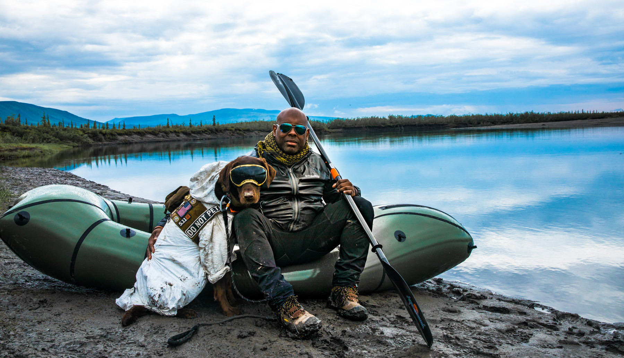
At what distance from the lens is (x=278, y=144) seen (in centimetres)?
313

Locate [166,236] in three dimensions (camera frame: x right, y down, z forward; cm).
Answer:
(-93, 37, 262)

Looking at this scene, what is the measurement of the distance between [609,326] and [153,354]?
292 centimetres

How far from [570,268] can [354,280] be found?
101 inches

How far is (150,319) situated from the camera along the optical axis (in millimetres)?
2521

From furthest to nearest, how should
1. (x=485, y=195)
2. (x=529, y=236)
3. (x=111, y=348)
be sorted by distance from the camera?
(x=485, y=195), (x=529, y=236), (x=111, y=348)

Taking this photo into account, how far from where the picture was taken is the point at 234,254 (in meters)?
2.80

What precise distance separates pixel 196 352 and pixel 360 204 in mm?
1397

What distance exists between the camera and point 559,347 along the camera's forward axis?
2.38m

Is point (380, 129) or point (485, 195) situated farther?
point (380, 129)

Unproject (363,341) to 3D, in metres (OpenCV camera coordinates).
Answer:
(0.30, 0.93, 2.36)

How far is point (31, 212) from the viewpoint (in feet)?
9.48

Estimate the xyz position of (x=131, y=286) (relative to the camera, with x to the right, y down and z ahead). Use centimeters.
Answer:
(-128, 76, 291)

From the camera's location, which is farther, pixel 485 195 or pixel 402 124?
pixel 402 124

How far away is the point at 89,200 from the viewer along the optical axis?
3236mm

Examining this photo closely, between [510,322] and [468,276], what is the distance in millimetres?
1149

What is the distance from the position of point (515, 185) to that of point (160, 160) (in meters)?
12.7

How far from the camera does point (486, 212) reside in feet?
20.7

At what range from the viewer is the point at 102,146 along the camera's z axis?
2723cm

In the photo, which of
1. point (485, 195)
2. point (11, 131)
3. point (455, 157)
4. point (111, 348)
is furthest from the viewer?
point (11, 131)

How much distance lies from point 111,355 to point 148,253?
26.5 inches

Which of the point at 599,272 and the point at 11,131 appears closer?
the point at 599,272

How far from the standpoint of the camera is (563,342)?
2.46 m
